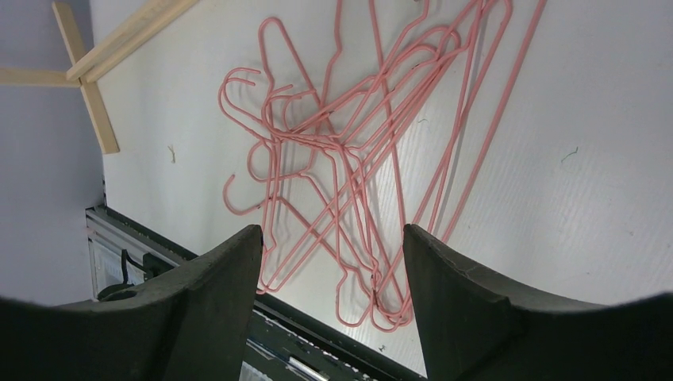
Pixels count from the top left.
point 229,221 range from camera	21.1 inches.
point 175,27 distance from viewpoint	19.4 inches.
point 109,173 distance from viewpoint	26.5 inches.
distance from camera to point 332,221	16.9 inches.
